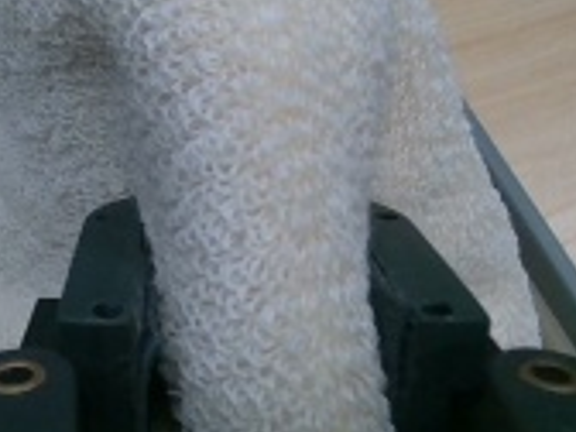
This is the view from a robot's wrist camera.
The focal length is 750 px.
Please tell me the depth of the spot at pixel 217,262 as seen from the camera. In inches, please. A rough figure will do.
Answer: 3 in
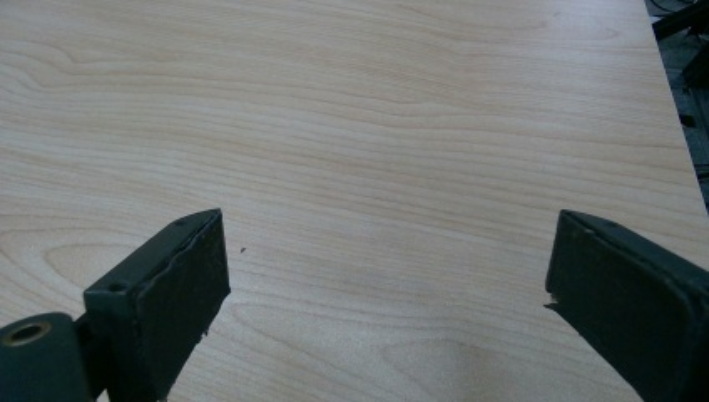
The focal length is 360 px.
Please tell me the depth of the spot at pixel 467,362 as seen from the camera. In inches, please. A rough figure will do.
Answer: 5 in
